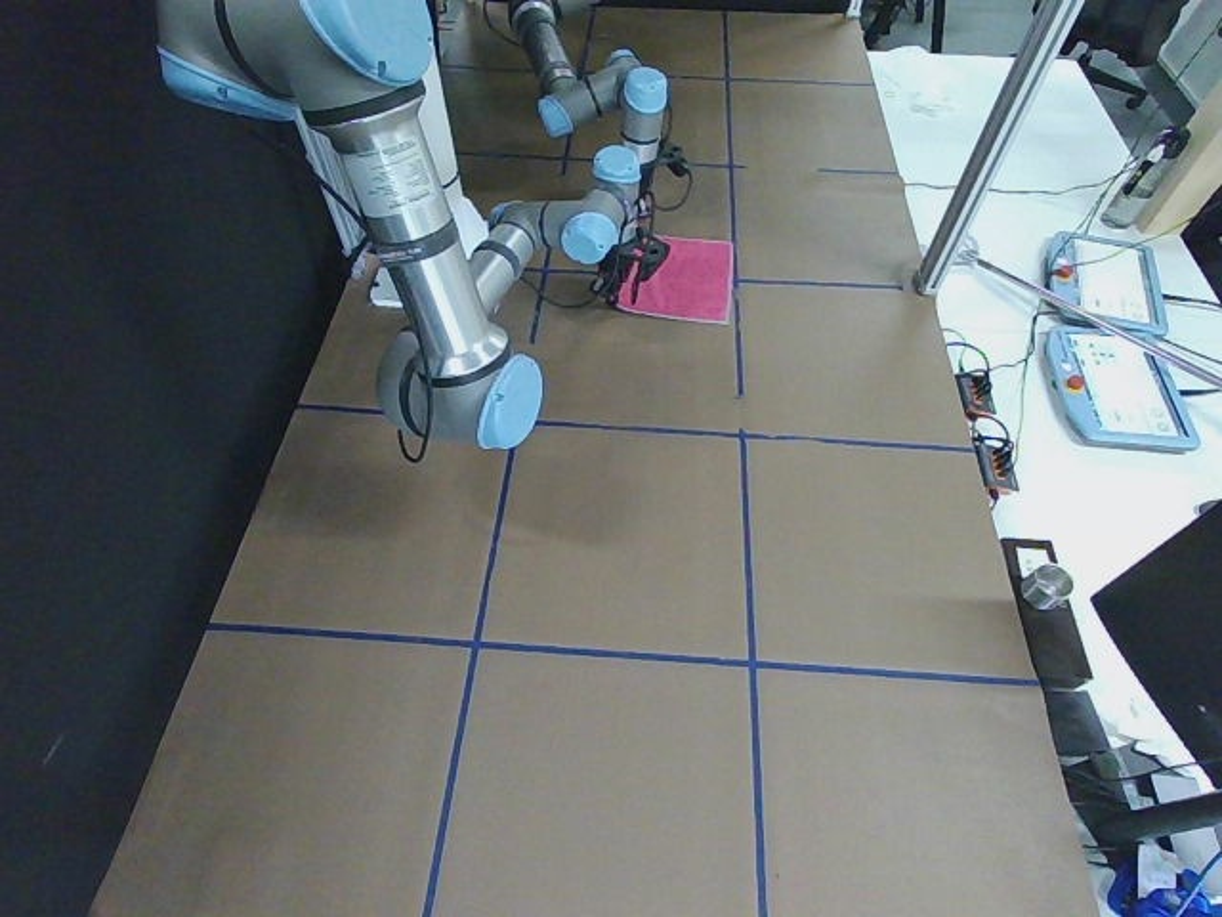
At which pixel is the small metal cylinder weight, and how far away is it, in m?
(1051, 585), 1.087 m
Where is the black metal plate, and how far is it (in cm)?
(1054, 639), 106.3 cm
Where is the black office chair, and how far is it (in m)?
(1135, 31), 2.964 m
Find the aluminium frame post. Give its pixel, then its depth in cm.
(1049, 29), 101.7 cm
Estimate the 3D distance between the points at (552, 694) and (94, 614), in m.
0.615
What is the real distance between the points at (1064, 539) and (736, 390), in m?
0.628
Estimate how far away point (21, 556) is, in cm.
78.9
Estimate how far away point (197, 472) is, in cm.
113.7
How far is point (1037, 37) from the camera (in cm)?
104.0
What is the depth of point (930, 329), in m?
1.386
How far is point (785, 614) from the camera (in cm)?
104.9
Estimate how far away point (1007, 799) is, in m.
0.905
